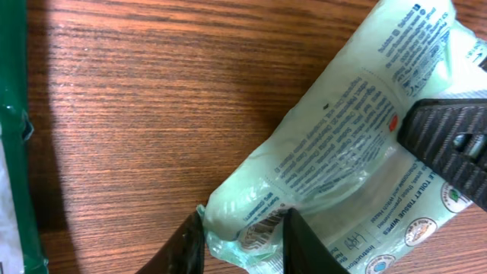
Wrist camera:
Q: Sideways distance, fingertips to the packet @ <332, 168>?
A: Right 3 centimeters
